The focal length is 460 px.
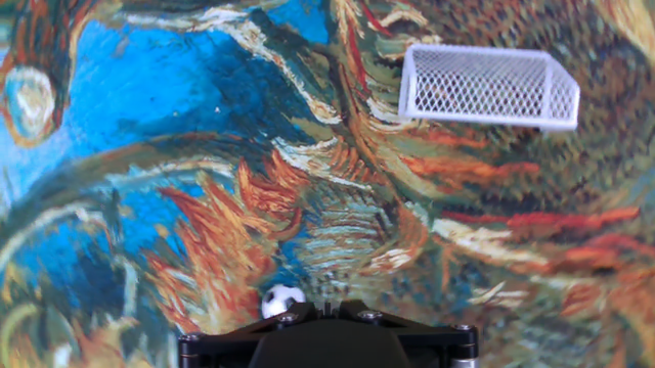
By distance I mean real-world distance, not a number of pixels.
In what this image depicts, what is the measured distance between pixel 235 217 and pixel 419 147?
16.3 cm

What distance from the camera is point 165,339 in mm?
403

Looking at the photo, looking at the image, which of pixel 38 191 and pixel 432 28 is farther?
pixel 38 191

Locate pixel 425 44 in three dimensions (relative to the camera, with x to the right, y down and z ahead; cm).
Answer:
(7.4, -11.5, 36.4)

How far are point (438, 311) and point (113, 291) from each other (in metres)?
0.28

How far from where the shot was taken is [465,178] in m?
0.37

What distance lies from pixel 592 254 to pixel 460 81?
17.5 centimetres

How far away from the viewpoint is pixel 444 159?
37.3cm

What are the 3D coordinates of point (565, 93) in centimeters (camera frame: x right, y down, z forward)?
(15.9, -6.6, 31.6)

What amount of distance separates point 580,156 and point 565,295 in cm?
11.3

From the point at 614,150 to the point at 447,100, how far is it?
157 millimetres

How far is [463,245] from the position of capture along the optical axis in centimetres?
37.9

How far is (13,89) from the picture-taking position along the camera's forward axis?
392mm

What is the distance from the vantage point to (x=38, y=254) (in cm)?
40.3

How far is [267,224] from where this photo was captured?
388mm

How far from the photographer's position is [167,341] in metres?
0.40

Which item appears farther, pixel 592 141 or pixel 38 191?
pixel 38 191

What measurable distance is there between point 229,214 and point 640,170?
0.33 meters

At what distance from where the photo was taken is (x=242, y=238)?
1.281 feet

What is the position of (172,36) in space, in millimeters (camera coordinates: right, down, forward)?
(-130, -126, 379)

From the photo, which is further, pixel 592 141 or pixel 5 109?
pixel 5 109
